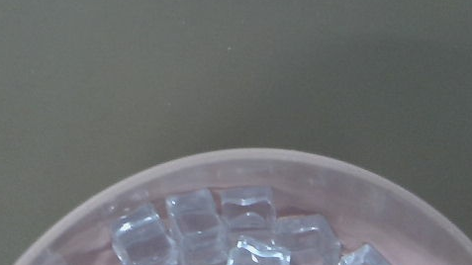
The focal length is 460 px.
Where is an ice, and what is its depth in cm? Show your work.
Position in the image: (309, 236)
Endpoints: (288, 248), (340, 246)
Span in pixels = √((340 − 288)² + (248 − 246)²) = 52 px
Actual span ≈ 2.3 cm
Depth = focal length × actual span ÷ span in pixels = 460 × 2.3 ÷ 52 = 20.3 cm
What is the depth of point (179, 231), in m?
0.20
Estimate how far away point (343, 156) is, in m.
0.26
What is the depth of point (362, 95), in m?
0.26
